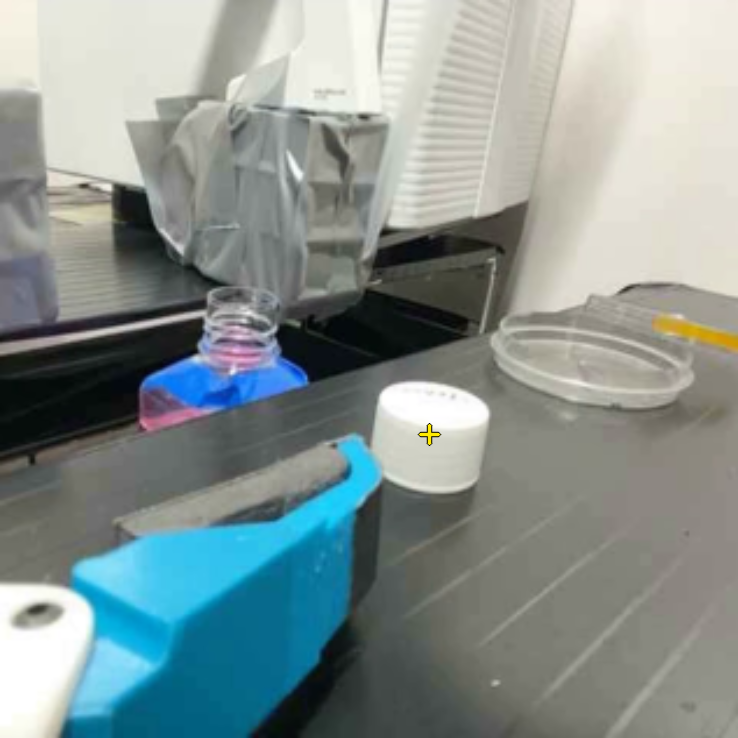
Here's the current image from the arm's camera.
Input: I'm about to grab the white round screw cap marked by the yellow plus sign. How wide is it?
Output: 1.5 inches
